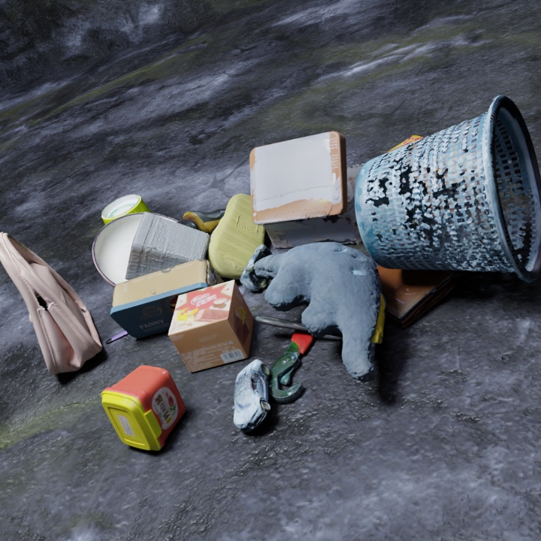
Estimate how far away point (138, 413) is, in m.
0.858
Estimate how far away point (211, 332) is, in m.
0.958
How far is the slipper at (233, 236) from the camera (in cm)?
118.9
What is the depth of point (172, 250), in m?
1.081
